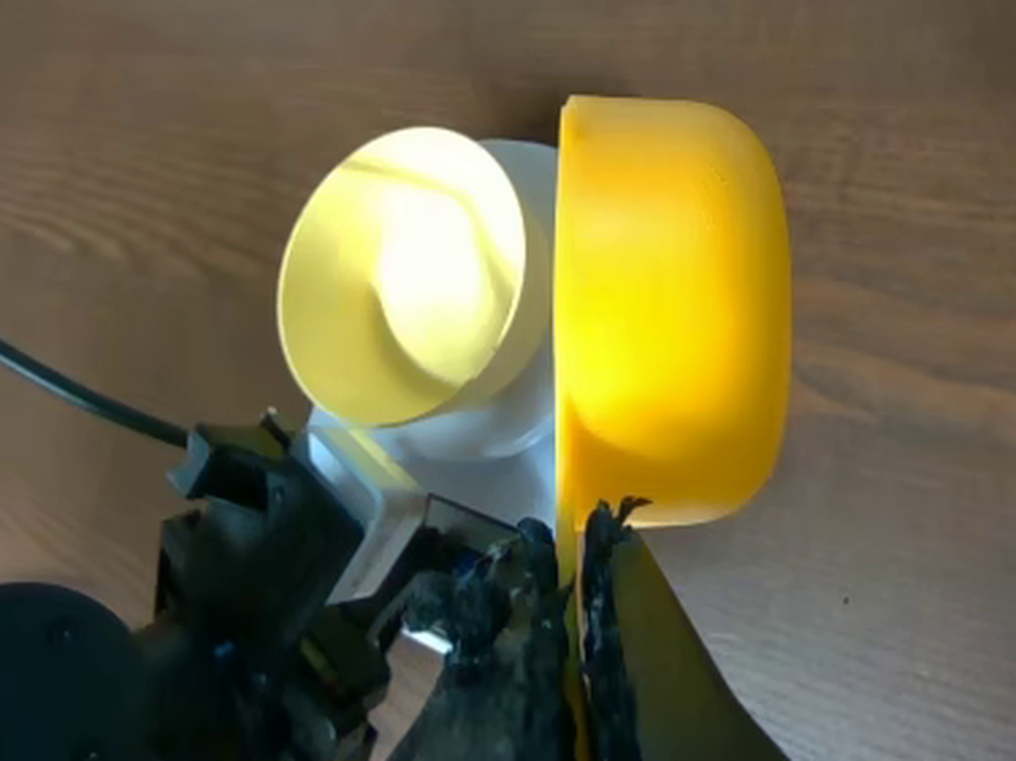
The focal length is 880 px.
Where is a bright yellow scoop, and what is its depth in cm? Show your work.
Location: (673, 236)
Edges: (554, 311), (789, 311)
Size in pixels = 789 − 554 = 235 px
Real size ≈ 2.8 cm
Depth = focal length × real size / size in pixels = 880 × 2.8 / 235 = 10.5 cm
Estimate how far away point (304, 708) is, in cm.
27.0
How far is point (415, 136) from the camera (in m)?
0.351
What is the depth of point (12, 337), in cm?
58.9
